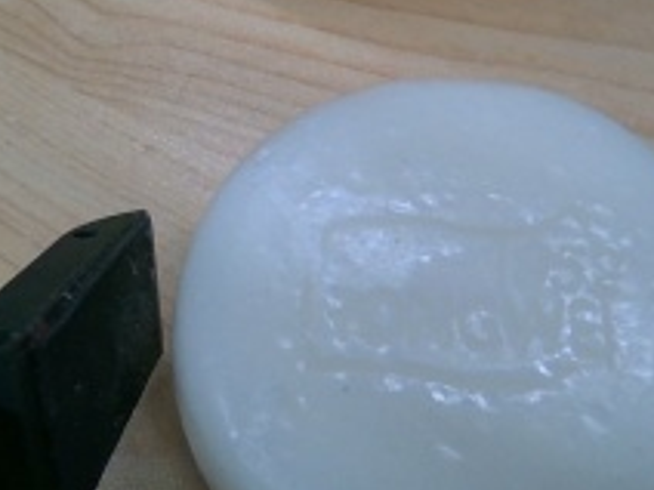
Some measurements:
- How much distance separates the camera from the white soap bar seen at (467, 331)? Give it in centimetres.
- Roughly 6.2 centimetres from the viewpoint.
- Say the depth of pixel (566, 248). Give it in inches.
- About 2.5 inches.
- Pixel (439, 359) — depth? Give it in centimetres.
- Approximately 6.1 centimetres.
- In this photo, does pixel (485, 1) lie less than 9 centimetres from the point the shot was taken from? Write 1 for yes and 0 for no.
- 0
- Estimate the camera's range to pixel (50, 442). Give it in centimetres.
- Close to 6.6 centimetres.
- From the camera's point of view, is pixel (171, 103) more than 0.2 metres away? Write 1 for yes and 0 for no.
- 0
